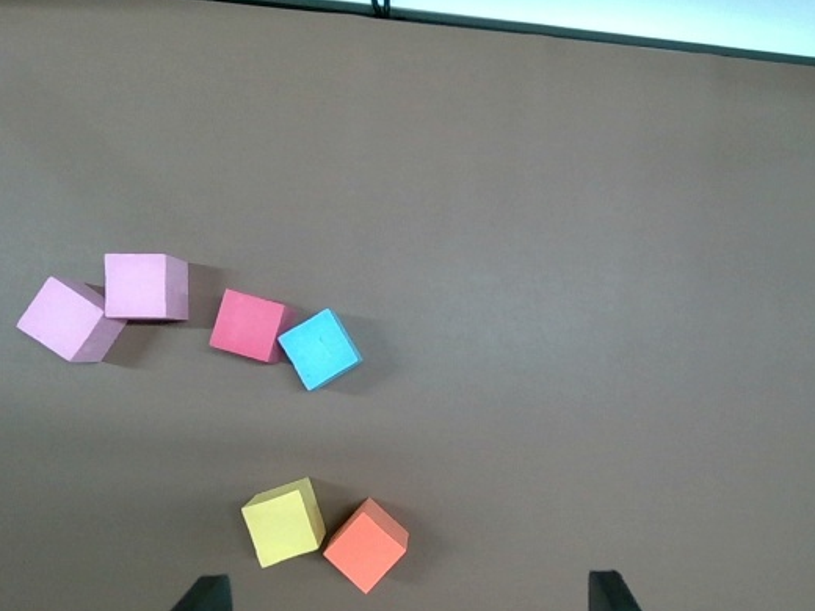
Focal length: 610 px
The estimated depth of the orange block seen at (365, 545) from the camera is 0.598 meters.
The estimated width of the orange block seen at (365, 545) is 0.073 meters.
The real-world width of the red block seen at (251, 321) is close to 0.063 meters.
